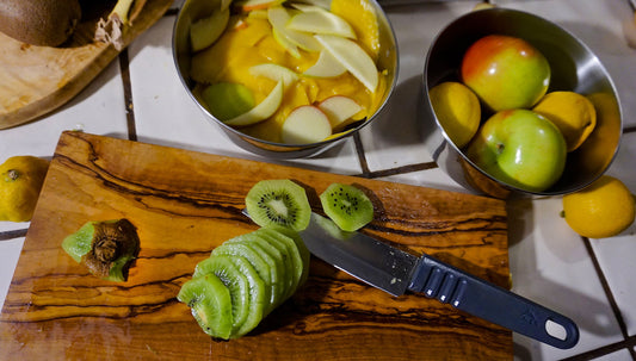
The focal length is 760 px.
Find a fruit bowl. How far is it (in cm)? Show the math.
Location: (565, 76)
Endpoints: (428, 55), (619, 141)
Size in pixels = sqrt((619 - 428)**2 + (141 - 55)**2) = 209 px
Real size ~ 17.2 cm
Distance from the camera = focal length * real size / size in pixels = 760 * 17.2 / 209 = 62.5 cm
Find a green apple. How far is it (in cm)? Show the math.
Location: (519, 149)
Endpoints: (475, 136), (565, 163)
Size in pixels = sqrt((565 - 475)**2 + (163 - 136)**2) = 94 px
Real size ~ 7.1 cm
Distance from the camera = focal length * real size / size in pixels = 760 * 7.1 / 94 = 57.4 cm
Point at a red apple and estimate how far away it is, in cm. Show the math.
Location: (506, 72)
Endpoints: (463, 57), (547, 86)
Size in pixels = sqrt((547 - 463)**2 + (86 - 57)**2) = 89 px
Real size ~ 7.0 cm
Distance from the camera = focal length * real size / size in pixels = 760 * 7.0 / 89 = 59.8 cm
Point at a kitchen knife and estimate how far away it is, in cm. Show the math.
Location: (434, 282)
Endpoints: (301, 232), (578, 337)
Size in pixels = sqrt((578 - 301)**2 + (337 - 232)**2) = 296 px
Real size ~ 21.8 cm
Distance from the camera = focal length * real size / size in pixels = 760 * 21.8 / 296 = 56.0 cm
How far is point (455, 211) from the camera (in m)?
0.600
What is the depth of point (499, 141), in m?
0.584
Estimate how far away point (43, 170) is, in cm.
58.0
